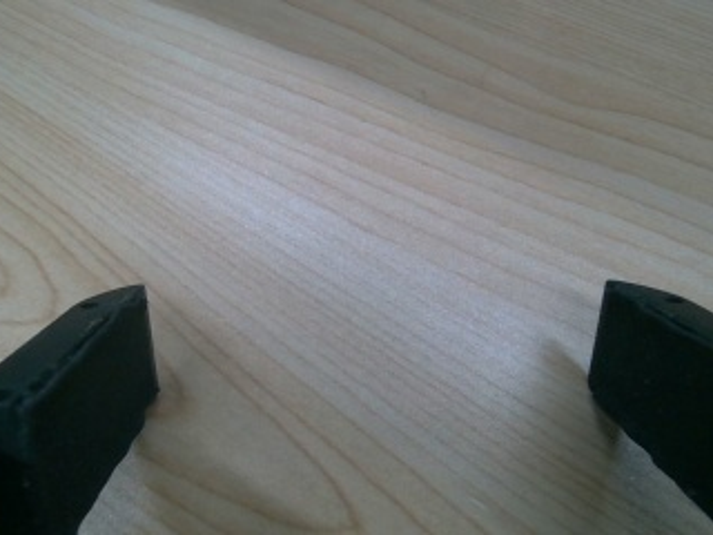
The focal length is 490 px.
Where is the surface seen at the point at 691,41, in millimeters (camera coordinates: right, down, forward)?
(106, -72, 158)

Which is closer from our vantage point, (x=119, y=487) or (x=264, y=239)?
(x=119, y=487)

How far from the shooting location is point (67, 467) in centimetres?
6.1

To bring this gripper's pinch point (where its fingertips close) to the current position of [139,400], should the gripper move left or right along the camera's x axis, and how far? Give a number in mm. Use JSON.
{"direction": "left", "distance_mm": 40}

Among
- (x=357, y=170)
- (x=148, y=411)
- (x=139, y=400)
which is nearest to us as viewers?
(x=139, y=400)

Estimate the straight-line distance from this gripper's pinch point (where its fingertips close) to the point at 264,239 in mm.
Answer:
30

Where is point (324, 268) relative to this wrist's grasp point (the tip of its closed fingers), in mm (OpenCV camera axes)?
(-11, -6, 5)

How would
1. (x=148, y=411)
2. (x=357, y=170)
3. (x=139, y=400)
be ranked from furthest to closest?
(x=357, y=170)
(x=148, y=411)
(x=139, y=400)

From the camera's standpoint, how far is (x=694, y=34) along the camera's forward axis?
160 mm

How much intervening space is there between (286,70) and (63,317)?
4.04 inches

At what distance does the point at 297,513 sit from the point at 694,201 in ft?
0.41

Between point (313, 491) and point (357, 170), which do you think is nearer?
point (313, 491)

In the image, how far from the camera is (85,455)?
6.5 centimetres

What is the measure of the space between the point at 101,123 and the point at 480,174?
0.11 metres

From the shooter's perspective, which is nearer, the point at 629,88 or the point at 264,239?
the point at 264,239

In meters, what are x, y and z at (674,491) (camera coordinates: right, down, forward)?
(0.063, 0.045, 0.099)

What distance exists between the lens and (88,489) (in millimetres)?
66

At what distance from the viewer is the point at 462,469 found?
0.10 m

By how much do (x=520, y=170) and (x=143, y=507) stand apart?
120mm

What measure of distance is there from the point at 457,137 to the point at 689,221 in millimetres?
62

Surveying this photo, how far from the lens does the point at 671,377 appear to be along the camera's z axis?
0.238 feet

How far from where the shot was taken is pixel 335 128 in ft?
0.45

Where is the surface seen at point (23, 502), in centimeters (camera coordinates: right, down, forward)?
(-3.9, 2.8, 5.5)

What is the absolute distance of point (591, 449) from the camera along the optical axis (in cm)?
10.2

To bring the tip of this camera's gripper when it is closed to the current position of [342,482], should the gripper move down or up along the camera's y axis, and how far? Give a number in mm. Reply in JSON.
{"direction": "down", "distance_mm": 37}

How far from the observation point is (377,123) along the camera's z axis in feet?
0.45

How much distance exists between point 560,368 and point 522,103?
3.07 inches
